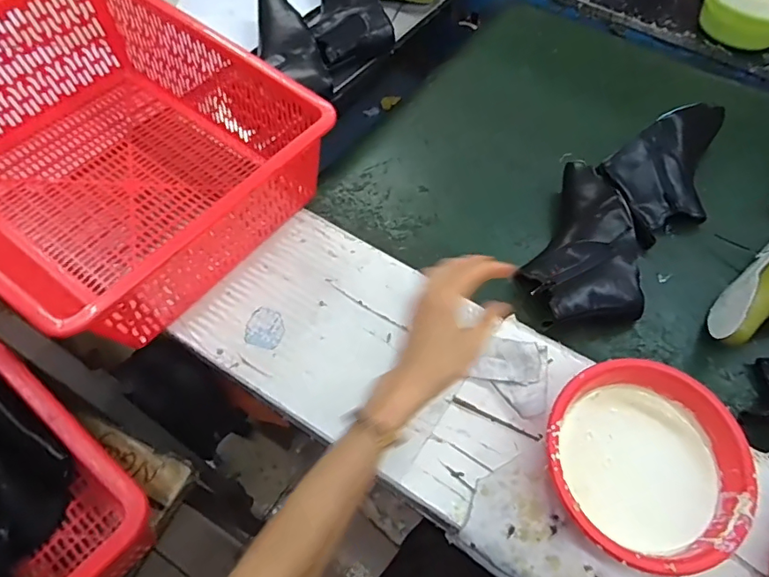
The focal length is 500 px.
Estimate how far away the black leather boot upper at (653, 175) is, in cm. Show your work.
Edges: (606, 178), (724, 108)
True size ≈ 21.0 cm
Apparent size = sqrt((724 - 606)^2 + (178 - 108)^2) = 137 px
Depth = focal length * true size / apparent size = 500 * 21.0 / 137 = 76.6 cm
